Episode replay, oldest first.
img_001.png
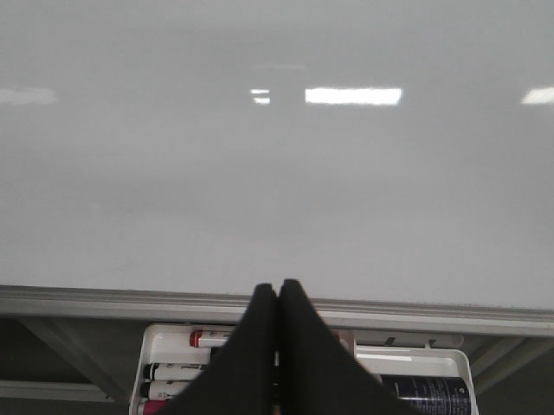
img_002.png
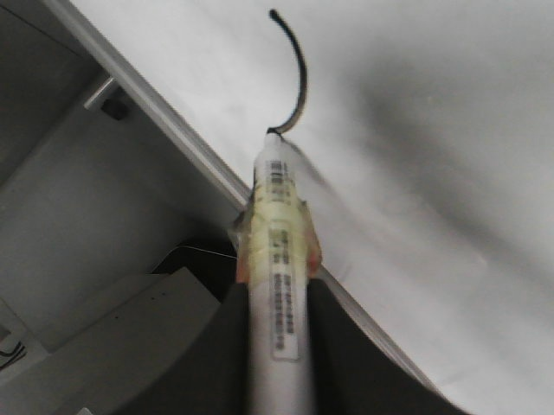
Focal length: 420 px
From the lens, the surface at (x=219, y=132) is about 19 centimeters away.
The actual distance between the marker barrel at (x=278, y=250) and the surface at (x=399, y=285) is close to 7 centimeters.
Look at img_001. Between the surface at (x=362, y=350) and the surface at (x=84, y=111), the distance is 35 centimeters.
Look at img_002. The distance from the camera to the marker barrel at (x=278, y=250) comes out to 11 centimeters.
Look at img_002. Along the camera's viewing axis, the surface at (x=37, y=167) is 118 centimeters out.
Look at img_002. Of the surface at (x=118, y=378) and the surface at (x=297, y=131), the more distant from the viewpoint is the surface at (x=118, y=378).
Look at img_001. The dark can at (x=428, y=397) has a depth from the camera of 41 centimeters.
